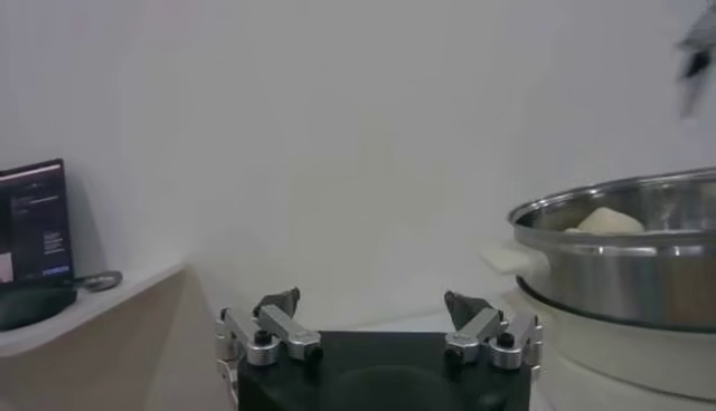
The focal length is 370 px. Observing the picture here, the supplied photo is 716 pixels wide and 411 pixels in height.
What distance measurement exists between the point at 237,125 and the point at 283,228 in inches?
9.03

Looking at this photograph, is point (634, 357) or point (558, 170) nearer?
point (634, 357)

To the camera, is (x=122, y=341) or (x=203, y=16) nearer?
(x=203, y=16)

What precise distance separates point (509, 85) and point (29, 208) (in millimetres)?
1024

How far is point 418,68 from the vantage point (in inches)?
27.35

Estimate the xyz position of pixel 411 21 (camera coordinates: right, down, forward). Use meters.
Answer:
(0.096, -0.348, 0.687)

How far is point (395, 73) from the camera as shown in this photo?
701 millimetres

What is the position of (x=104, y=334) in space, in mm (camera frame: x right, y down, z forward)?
(-590, 295, 843)

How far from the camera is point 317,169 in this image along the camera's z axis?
0.739 metres

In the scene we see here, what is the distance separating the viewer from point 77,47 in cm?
76.8

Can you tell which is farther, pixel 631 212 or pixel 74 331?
pixel 74 331

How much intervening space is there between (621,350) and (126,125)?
0.904 m

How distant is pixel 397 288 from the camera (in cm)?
75.1

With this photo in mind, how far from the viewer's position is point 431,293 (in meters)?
0.743

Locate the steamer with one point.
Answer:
(627, 263)

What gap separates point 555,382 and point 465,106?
0.487 meters

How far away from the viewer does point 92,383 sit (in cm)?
86.2

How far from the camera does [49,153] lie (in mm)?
805
